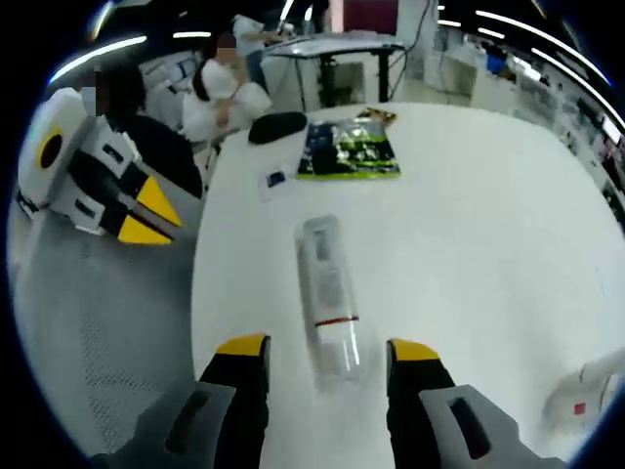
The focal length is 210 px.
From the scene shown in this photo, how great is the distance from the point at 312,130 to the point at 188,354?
33.6 cm

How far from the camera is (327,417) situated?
107mm

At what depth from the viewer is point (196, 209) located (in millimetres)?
233

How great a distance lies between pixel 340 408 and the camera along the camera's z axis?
0.360 feet

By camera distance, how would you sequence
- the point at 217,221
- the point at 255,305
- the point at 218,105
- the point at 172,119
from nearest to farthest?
the point at 255,305
the point at 217,221
the point at 218,105
the point at 172,119

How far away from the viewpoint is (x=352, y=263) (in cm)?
16.7

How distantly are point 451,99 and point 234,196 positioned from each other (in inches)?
132.22

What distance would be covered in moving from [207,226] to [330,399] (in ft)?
0.694

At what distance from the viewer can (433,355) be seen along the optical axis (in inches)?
2.99

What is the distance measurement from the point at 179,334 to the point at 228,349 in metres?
0.123

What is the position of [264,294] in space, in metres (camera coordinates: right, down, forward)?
(-0.050, 0.041, 0.161)

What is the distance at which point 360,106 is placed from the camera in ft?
1.105

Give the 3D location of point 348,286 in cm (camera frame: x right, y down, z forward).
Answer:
(1.4, 2.7, 13.0)

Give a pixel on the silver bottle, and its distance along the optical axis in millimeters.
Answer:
(327, 293), 126 millimeters

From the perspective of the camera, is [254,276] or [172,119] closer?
[254,276]

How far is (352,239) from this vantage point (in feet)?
0.588

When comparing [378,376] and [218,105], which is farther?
[218,105]

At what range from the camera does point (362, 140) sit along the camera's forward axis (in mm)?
255
